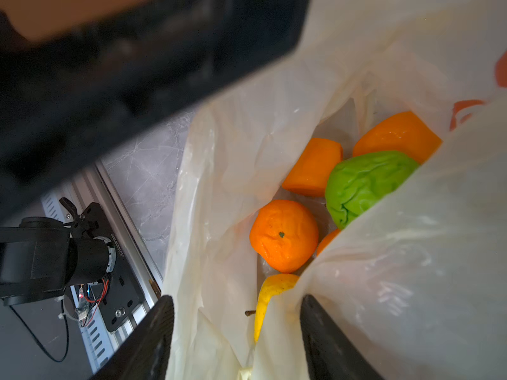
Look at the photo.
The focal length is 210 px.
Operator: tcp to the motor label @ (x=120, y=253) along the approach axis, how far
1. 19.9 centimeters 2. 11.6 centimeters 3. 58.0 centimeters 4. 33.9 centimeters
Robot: 1.
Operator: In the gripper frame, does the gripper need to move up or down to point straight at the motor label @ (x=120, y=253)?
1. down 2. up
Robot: 1.
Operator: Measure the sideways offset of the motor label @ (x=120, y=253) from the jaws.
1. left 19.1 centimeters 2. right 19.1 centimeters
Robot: 1.
